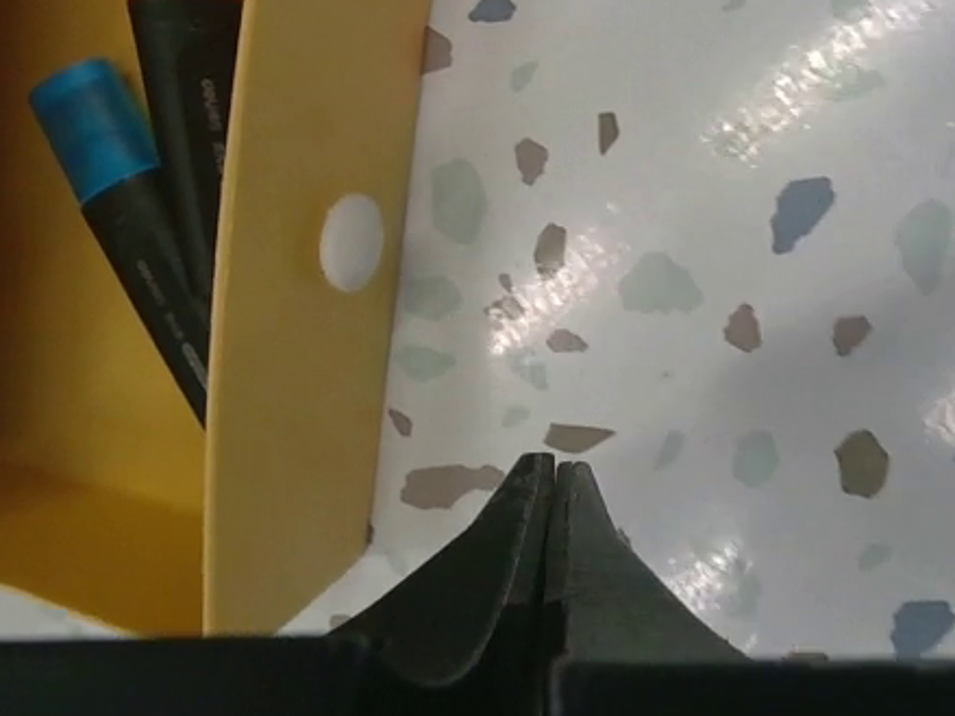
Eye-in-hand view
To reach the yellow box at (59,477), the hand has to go left.
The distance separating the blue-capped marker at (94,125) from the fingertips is 6in.
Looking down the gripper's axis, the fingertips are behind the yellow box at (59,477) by 2in.
